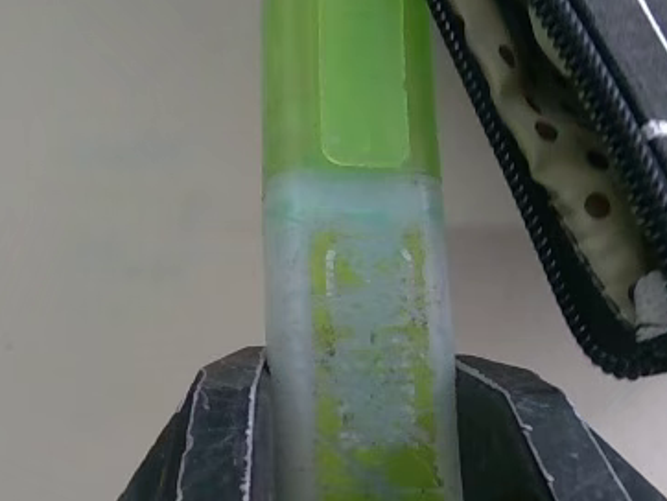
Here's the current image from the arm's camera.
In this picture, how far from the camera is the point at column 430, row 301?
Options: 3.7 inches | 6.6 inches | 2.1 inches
3.7 inches
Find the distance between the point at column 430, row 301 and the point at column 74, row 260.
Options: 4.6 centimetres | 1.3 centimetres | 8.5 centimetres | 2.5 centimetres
8.5 centimetres
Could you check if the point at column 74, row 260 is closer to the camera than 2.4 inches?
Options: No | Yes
No
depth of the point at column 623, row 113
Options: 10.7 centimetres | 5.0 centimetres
10.7 centimetres
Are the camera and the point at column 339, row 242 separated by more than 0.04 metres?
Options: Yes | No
Yes
